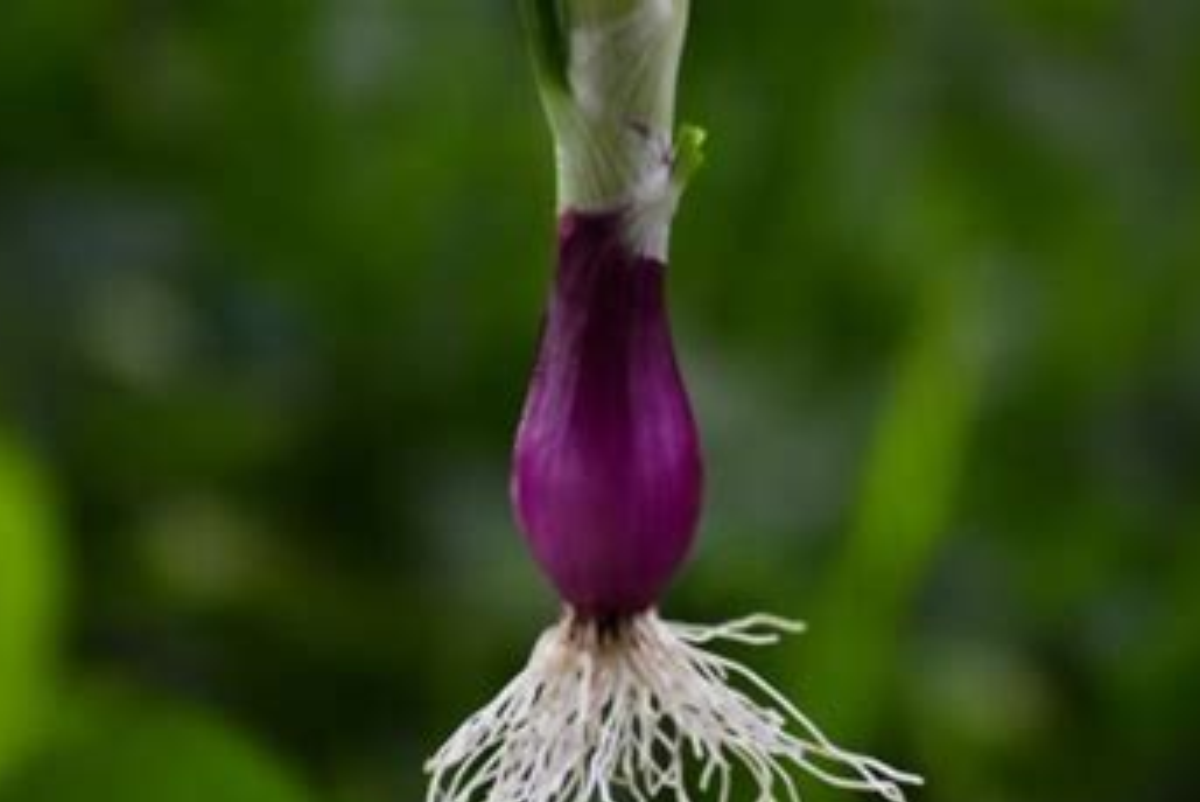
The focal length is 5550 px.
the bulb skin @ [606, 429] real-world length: 0.04 m
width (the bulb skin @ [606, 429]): 0.02 m
